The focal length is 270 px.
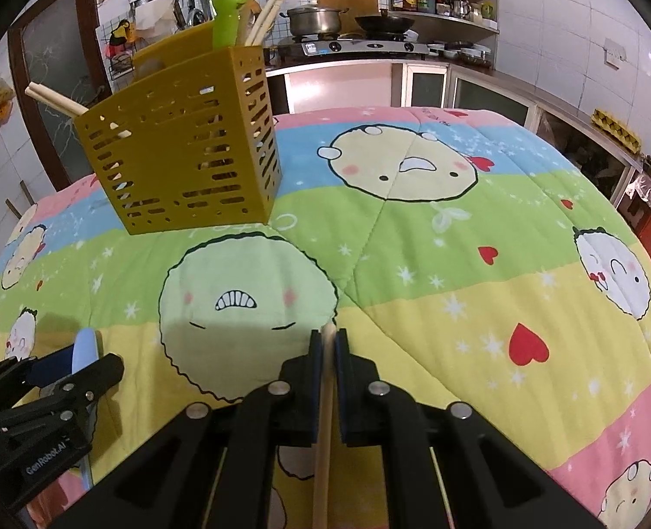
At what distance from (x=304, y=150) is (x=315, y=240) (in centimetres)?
13.4

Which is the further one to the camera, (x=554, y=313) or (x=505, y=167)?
(x=505, y=167)

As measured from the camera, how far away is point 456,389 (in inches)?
4.14

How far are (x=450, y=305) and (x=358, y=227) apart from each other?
0.08 meters

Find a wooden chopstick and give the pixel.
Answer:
[323, 437]

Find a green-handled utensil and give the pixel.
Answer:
[228,17]

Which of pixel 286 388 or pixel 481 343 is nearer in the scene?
pixel 286 388

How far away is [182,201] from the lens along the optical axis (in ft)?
0.60

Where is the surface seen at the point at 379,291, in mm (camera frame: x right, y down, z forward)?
(30, 15, 146)

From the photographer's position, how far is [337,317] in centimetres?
13.9

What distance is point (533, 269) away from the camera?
13.6 centimetres

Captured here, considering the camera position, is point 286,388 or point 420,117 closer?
point 286,388

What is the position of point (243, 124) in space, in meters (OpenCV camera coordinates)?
(-0.050, -0.086, 0.143)

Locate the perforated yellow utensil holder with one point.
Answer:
[182,155]

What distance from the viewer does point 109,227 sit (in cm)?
21.5

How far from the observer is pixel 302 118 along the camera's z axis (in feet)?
1.03

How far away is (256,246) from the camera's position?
0.18m

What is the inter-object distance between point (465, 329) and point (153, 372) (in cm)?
17.4

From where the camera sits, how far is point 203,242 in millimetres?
183

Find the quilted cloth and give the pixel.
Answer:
[456,251]

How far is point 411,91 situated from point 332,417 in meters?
1.44
